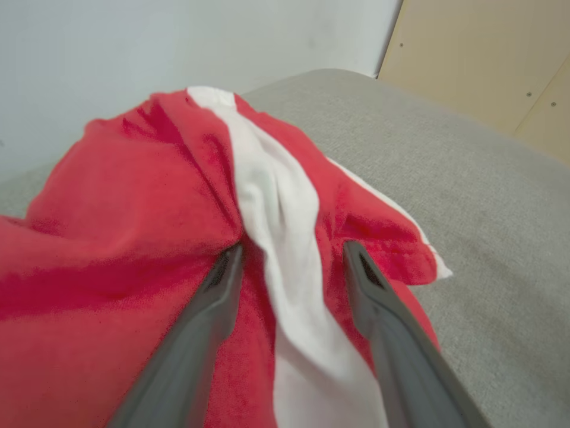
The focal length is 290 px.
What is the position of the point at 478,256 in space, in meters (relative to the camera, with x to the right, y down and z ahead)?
(0.146, 0.032, 0.216)

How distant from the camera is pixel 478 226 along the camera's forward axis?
24.2 cm

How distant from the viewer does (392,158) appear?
31.4cm

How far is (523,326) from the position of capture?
177 mm

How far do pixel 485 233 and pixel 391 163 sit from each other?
4.35 inches

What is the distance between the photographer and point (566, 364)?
16.2 cm

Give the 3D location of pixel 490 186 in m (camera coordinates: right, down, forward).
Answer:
(0.209, -0.027, 0.289)

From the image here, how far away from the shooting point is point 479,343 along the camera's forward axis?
0.549 feet

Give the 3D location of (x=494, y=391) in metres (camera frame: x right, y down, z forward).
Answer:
(0.110, 0.094, 0.150)

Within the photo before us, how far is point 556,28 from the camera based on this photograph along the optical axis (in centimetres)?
58.5

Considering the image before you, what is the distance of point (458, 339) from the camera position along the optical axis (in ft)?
0.553

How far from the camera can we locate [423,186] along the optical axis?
279 mm

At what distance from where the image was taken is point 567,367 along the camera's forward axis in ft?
0.528

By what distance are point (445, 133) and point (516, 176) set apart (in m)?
0.097

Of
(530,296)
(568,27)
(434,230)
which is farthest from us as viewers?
(568,27)

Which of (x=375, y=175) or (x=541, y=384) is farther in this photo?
(x=375, y=175)

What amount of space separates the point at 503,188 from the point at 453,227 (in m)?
0.105

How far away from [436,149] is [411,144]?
0.096 feet

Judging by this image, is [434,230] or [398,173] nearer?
[434,230]

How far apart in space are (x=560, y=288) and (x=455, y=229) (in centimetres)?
7.9

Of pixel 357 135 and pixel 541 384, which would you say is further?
pixel 357 135

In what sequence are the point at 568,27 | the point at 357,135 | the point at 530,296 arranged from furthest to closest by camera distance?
the point at 568,27 → the point at 357,135 → the point at 530,296
